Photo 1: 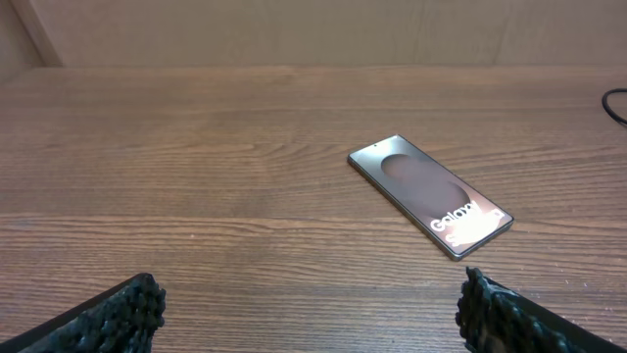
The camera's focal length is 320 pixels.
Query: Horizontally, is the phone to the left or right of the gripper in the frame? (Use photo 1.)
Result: Right
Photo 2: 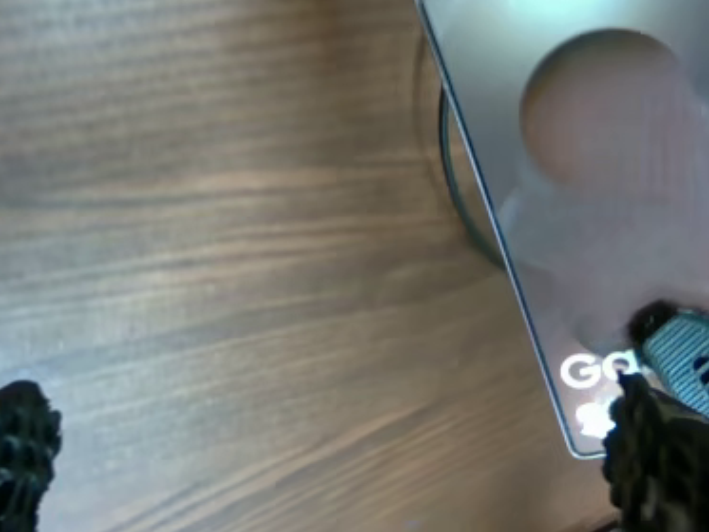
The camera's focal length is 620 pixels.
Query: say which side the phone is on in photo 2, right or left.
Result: Right
